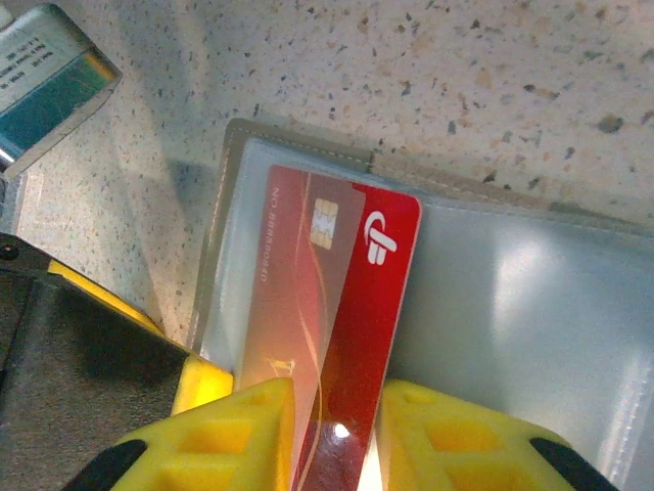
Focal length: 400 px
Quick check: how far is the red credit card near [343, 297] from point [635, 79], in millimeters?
70mm
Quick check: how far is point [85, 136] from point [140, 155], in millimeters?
80mm
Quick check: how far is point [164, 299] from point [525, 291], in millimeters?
150mm
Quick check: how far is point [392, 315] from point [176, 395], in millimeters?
58mm
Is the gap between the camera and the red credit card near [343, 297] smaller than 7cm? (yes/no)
no
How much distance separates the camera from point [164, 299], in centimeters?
17.6cm
